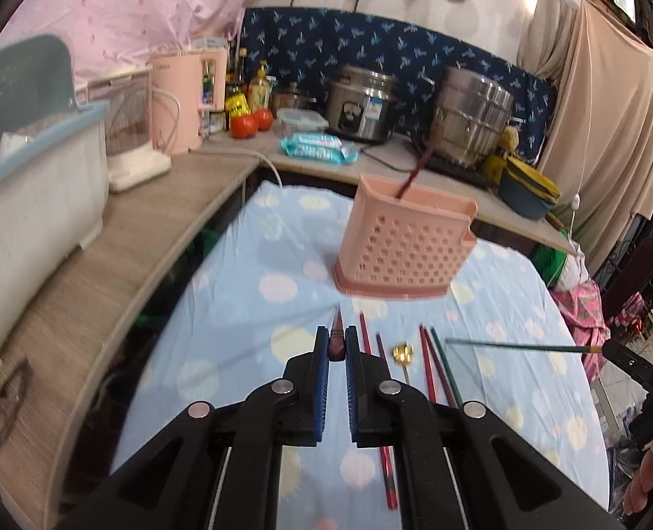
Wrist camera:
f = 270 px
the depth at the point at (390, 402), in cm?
Looks like 6.6 cm.
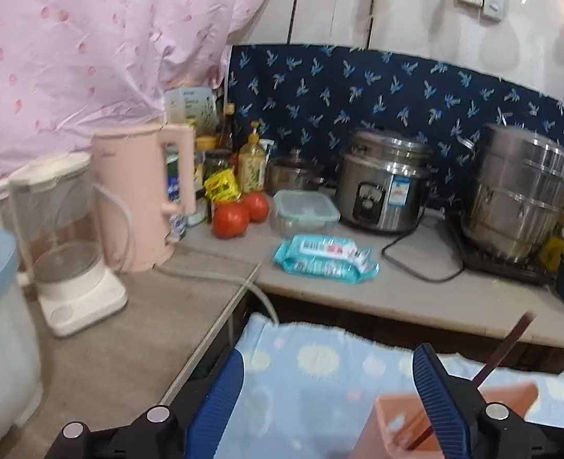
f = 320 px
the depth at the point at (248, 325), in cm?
Looks like 50.2 cm.
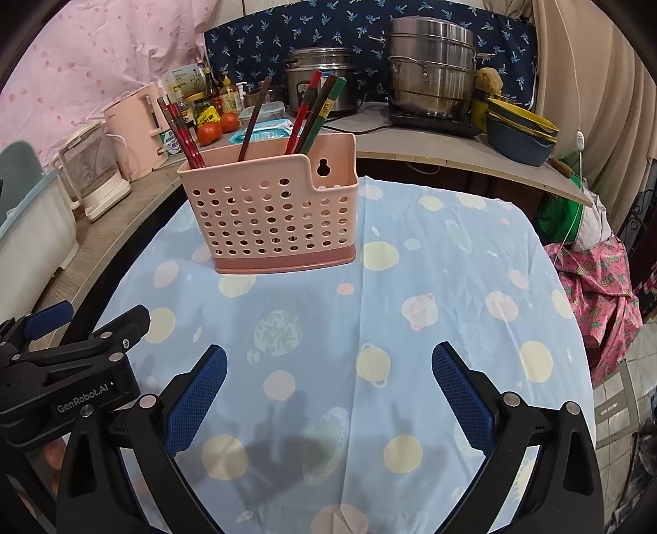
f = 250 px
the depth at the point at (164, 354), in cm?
Looks like 23.3 cm.
